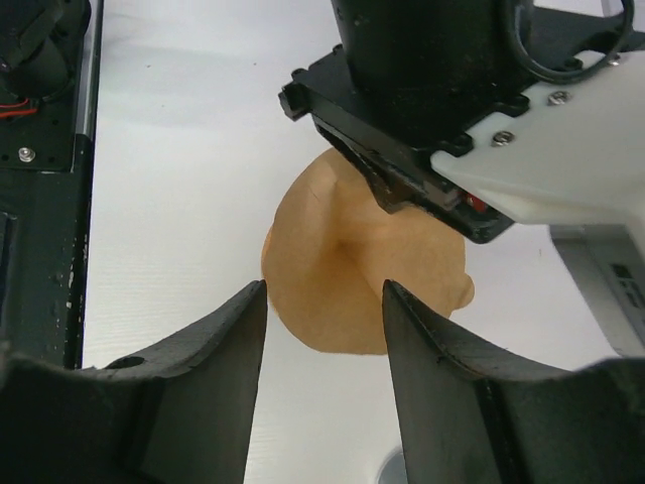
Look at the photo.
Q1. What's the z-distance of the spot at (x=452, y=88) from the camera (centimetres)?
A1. ~11.3 centimetres

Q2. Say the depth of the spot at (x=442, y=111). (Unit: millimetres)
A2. ~111 millimetres

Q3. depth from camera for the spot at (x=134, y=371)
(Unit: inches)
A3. ~2.7 inches

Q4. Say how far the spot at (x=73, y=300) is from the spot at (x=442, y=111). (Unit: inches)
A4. ~15.7 inches

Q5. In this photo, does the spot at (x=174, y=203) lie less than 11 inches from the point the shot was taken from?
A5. Nope

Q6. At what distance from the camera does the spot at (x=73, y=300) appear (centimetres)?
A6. ~37.9 centimetres

